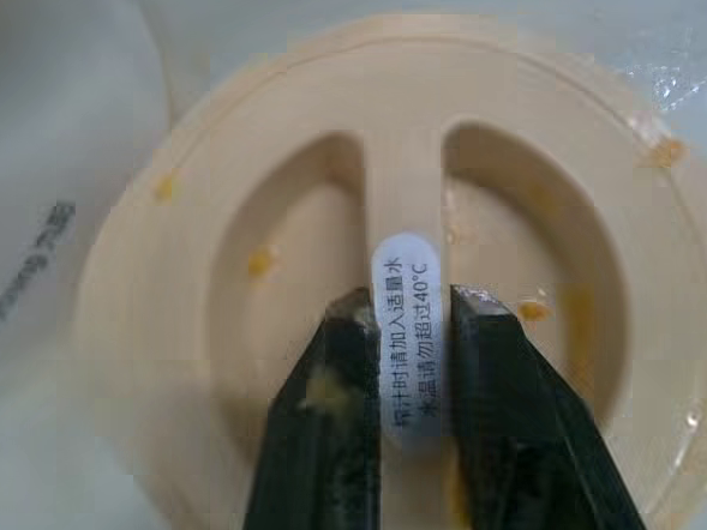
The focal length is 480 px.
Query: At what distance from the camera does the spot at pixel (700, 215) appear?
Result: 95 mm
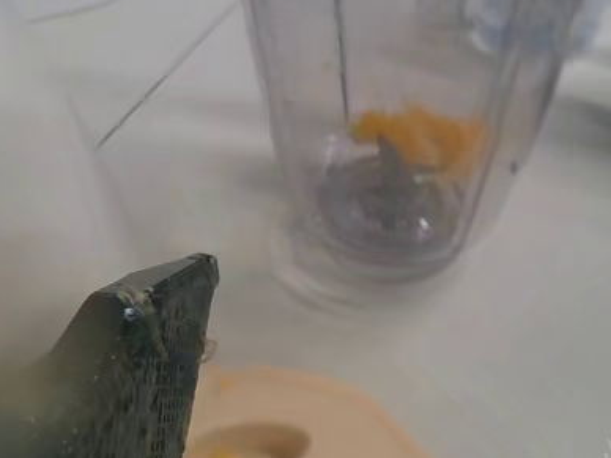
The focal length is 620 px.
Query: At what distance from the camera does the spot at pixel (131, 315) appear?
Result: 70 mm
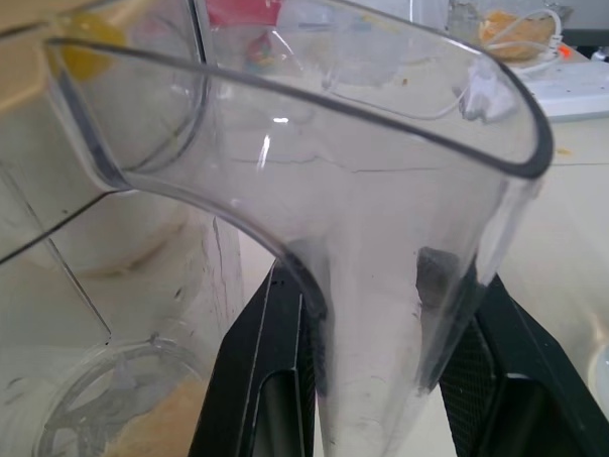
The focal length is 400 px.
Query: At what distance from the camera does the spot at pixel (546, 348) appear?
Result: 65 mm
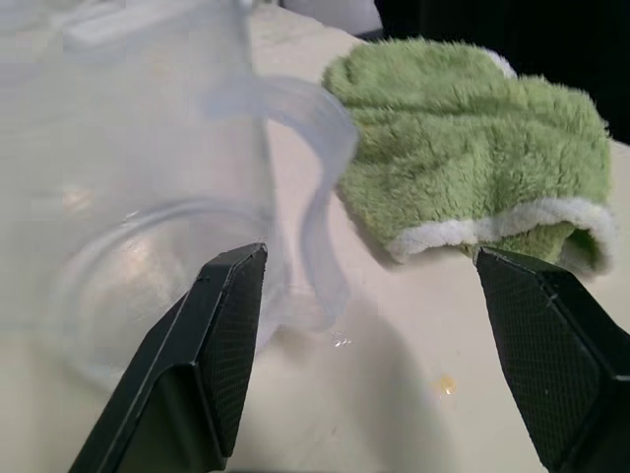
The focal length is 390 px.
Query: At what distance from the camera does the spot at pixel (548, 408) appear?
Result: 68 mm
